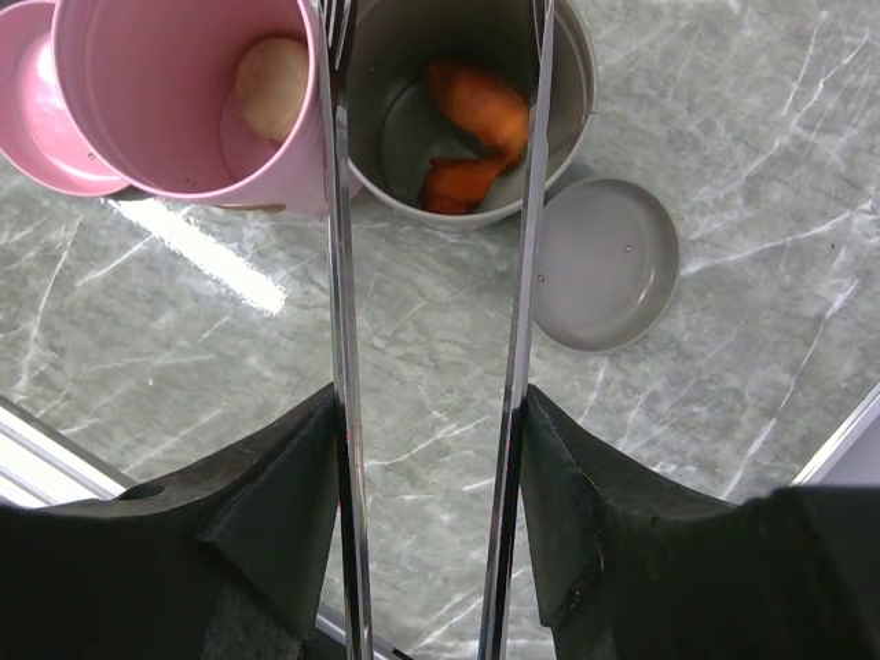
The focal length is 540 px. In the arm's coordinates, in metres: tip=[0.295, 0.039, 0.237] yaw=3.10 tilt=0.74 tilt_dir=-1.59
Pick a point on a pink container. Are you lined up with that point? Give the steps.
Pink container: pixel (145, 65)
Going straight down, the gripper lands at: (453, 309)
Offset right in the picture: about -0.143 m
Offset up in the picture: about 0.127 m
Picture right, in the arm's axes = (cos(yaw), sin(yaw)) = (cos(3.10), sin(3.10)) = (-0.999, 0.042)
Picture up, in the arm's axes = (-sin(yaw), cos(yaw)) = (-0.042, -0.999)
Move = offset right * picture right + offset up * picture up = -0.143 * (-0.999, 0.042) + 0.127 * (-0.042, -0.999) = (0.138, -0.133) m
New position = tip + move = (0.295, 0.039) + (0.138, -0.133) = (0.433, -0.094) m
Length of the move = sqrt(0.138^2 + (-0.133)^2) = 0.192 m
Lined up (within 0.02 m)? 0.192 >= 0.02, so no
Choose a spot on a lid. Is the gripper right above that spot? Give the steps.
Lid: pixel (609, 255)
Going straight down, the gripper lands at: (453, 309)
Offset right in the picture: about 0.107 m
Offset up in the picture: about 0.037 m
Picture right, in the arm's axes = (cos(yaw), sin(yaw)) = (cos(3.10), sin(3.10)) = (-0.999, 0.042)
Picture up, in the arm's axes = (-sin(yaw), cos(yaw)) = (-0.042, -0.999)
Move = offset right * picture right + offset up * picture up = 0.107 * (-0.999, 0.042) + 0.037 * (-0.042, -0.999) = (-0.108, -0.032) m
New position = tip + move = (0.295, 0.039) + (-0.108, -0.032) = (0.187, 0.007) m
Length of the move = sqrt((-0.108)^2 + (-0.032)^2) = 0.113 m
Lined up (within 0.02 m)? 0.113 >= 0.02, so no
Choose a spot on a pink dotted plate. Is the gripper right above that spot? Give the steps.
Pink dotted plate: pixel (41, 140)
Going straight down, the gripper lands at: (453, 309)
Offset right in the picture: about -0.272 m
Offset up in the picture: about 0.113 m
Picture right, in the arm's axes = (cos(yaw), sin(yaw)) = (cos(3.10), sin(3.10)) = (-0.999, 0.042)
Picture up, in the arm's axes = (-sin(yaw), cos(yaw)) = (-0.042, -0.999)
Move = offset right * picture right + offset up * picture up = -0.272 * (-0.999, 0.042) + 0.113 * (-0.042, -0.999) = (0.267, -0.124) m
New position = tip + move = (0.295, 0.039) + (0.267, -0.124) = (0.562, -0.085) m
Length of the move = sqrt(0.267^2 + (-0.124)^2) = 0.294 m
Lined up (within 0.02 m)? 0.294 >= 0.02, so no
